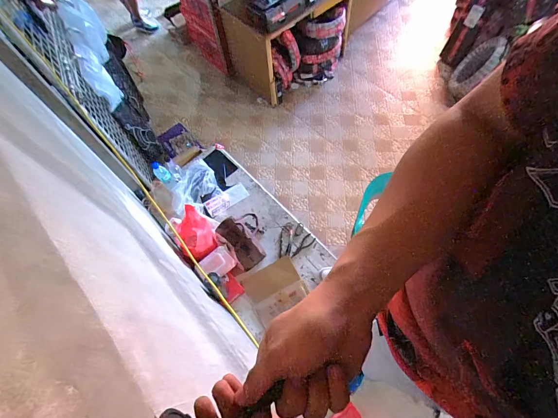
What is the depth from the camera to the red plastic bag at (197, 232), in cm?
122.8
